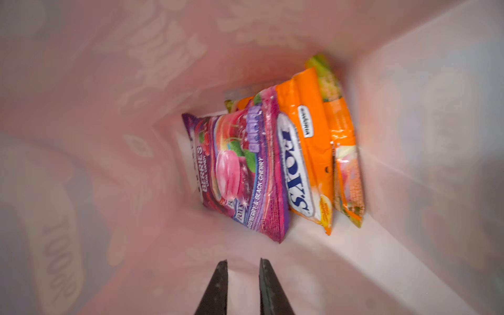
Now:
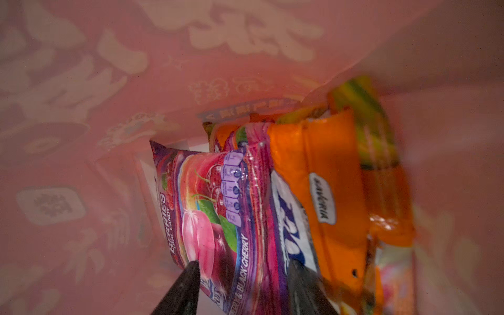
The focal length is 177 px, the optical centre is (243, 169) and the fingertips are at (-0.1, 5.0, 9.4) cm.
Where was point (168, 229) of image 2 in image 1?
[203, 173]
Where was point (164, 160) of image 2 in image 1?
[200, 124]
